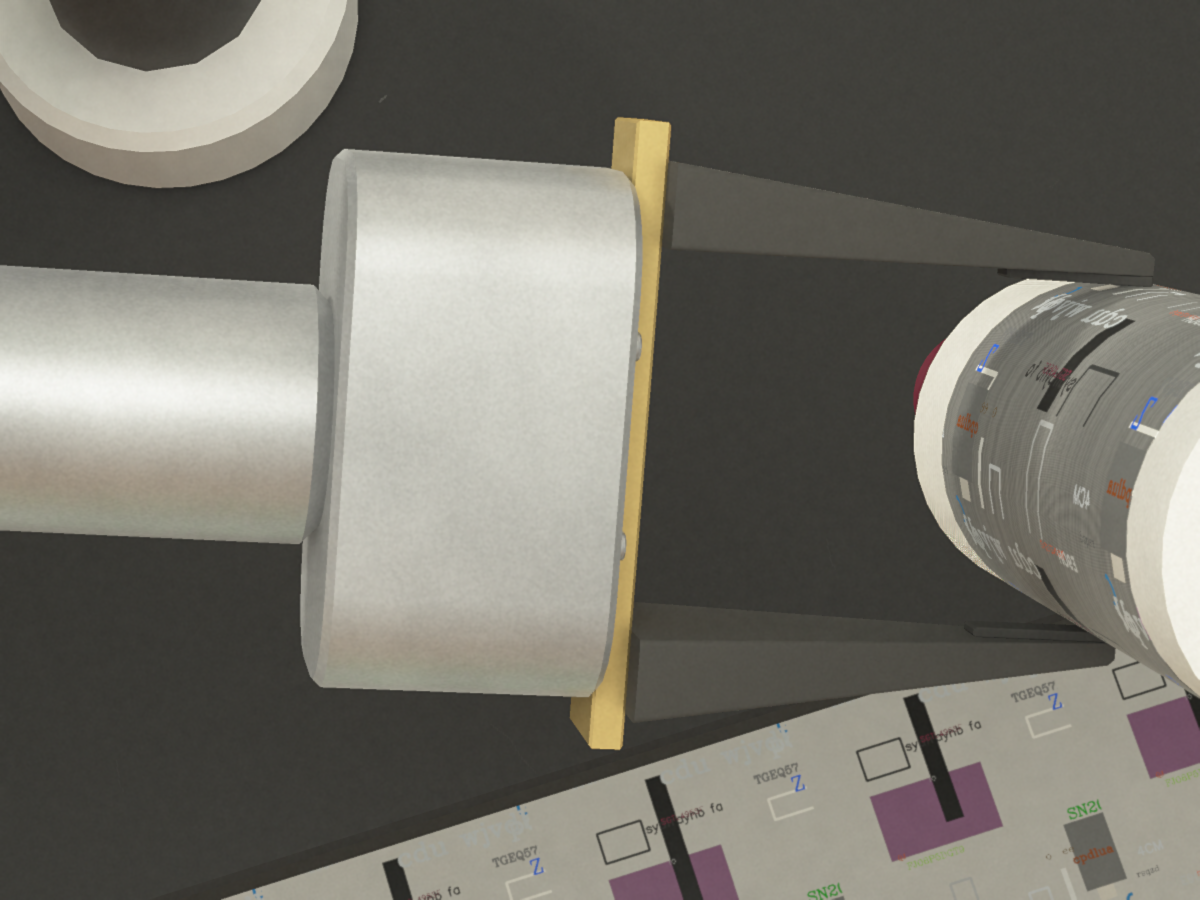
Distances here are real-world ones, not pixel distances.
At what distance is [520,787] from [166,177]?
0.635ft

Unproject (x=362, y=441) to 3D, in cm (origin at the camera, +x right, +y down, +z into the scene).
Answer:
(-3.9, -0.1, 47.1)

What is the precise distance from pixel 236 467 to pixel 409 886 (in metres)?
1.171

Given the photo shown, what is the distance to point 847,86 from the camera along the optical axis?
2.658 ft

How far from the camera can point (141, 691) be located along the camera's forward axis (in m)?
0.763

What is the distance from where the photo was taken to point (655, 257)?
49.2 cm

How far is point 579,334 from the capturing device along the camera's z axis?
1.557ft

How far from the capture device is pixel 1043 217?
2.625ft

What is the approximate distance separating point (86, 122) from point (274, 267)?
0.066 metres

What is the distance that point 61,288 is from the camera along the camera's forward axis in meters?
0.476

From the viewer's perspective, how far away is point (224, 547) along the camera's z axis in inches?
30.47

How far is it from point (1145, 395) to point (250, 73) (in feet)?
1.246

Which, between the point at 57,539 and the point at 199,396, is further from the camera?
the point at 57,539

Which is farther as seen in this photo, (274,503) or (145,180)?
(145,180)

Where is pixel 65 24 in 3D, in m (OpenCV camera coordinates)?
(-0.143, -0.114, 0.769)

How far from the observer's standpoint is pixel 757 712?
2.505 ft

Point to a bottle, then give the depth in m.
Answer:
(1076, 457), 0.465 m
